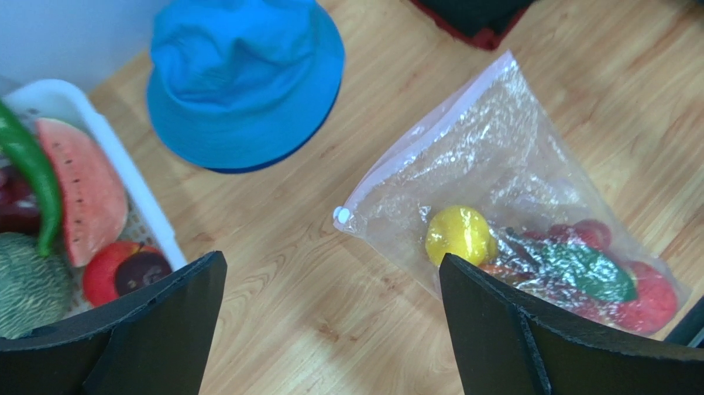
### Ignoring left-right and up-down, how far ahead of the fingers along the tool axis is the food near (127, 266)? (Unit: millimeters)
~94 mm

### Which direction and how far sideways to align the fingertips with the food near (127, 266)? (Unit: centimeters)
left 18.2 cm

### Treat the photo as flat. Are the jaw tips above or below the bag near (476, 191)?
below

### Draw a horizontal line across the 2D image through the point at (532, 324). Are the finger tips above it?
yes

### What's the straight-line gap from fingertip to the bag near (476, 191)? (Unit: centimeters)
~35.6 cm

